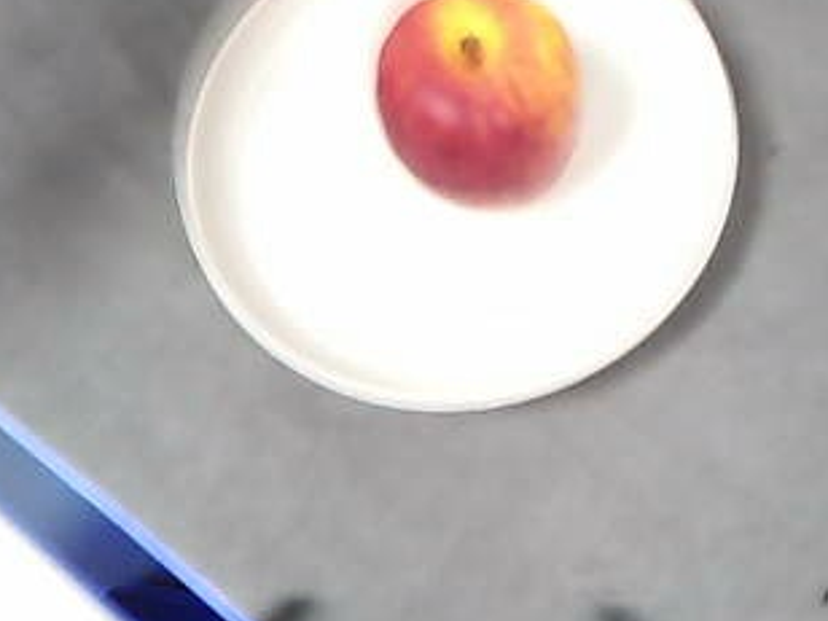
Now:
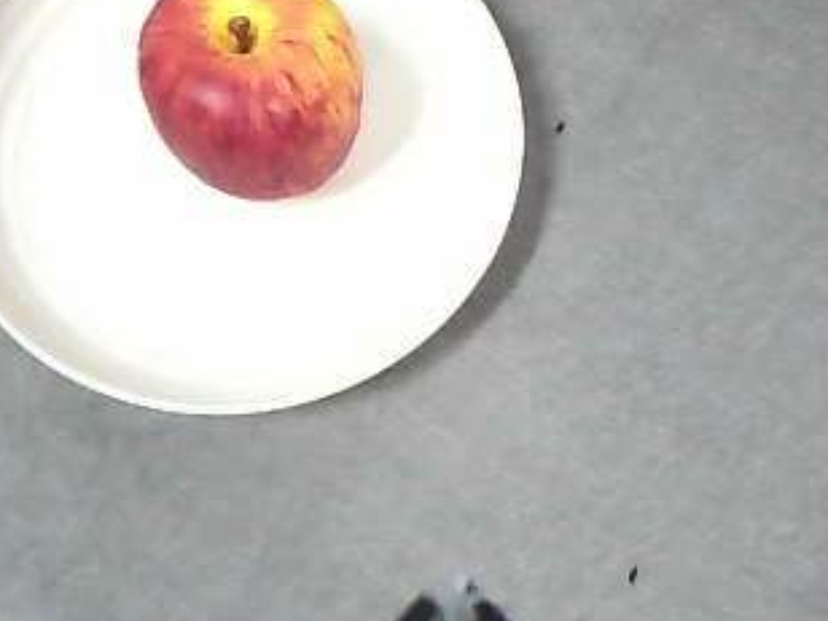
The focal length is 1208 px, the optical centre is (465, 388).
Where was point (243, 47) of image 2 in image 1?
[473, 64]
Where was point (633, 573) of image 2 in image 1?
[825, 595]
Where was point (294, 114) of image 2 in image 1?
[517, 128]
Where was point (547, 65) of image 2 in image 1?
[763, 89]
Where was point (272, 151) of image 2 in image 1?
[493, 162]
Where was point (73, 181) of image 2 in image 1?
[306, 186]
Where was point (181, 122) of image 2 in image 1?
[411, 132]
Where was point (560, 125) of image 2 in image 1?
[774, 147]
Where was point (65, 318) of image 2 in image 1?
[291, 311]
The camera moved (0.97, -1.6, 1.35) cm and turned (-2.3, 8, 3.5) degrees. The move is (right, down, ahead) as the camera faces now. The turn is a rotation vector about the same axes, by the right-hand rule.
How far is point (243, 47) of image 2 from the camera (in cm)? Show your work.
Match in image 1: (473, 64)
Lens distortion: small
Corrected for the turn = (473, 64) rotated by (2.3, -8, -3.5) degrees = (281, 13)
Shift in x = 281 - 243 = 38 px
Pixels from centre = 281 - 465 = -184 px
Depth = (focal length * move right - pixels from centre * move ahead) / shift = (1208 * 0.97 - (-184) * 1.35) / 38 = (1171.76 - (-248.4)) / 38 = 1420.16 / 38 = 37.4 cm
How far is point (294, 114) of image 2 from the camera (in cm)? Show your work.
Match in image 1: (517, 128)
Lens distortion: small
Corrected for the turn = (517, 128) rotated by (2.3, -8, -3.5) degrees = (330, 78)
Shift in x = 330 - 294 = 36 px
Pixels from centre = 330 - 465 = -135 px
Depth = (focal length * move right - pixels from centre * move ahead) / shift = (1208 * 0.97 - (-135) * 1.35) / 36 = (1171.76 - (-182.25)) / 36 = 1354.01 / 36 = 37.6 cm
